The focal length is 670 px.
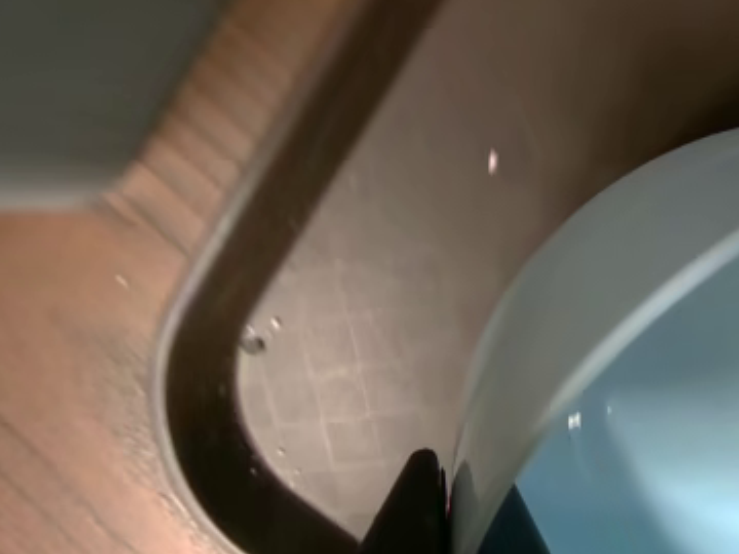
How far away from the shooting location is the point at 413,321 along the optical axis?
0.520 feet

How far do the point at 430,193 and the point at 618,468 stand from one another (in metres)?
0.073

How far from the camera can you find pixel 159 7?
14.2 cm

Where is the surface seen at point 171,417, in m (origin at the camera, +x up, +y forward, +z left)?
(-0.035, 0.171, 0.048)

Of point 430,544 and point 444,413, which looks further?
point 444,413

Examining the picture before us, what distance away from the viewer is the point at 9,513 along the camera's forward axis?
20.3cm

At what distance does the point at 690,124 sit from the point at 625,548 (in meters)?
0.090

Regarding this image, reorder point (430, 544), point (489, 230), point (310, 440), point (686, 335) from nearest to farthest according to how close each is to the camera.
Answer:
point (430, 544) → point (686, 335) → point (489, 230) → point (310, 440)

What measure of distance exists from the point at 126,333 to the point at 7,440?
5.1 cm

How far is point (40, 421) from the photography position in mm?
194

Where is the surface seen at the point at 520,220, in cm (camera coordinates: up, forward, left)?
(1.3, 14.8, -3.4)

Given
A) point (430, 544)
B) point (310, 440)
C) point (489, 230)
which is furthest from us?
point (310, 440)

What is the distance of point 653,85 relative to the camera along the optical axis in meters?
0.136

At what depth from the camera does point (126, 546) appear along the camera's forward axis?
0.195 m

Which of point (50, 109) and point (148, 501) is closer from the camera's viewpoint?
point (50, 109)

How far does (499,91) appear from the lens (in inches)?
5.68

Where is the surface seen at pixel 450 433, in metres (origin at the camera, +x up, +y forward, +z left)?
(-0.038, 0.161, -0.020)

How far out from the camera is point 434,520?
0.076 metres

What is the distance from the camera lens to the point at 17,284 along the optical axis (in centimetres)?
18.8

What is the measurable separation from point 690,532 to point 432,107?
0.107 m

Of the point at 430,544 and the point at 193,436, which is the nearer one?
the point at 430,544

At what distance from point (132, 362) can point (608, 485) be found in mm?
123
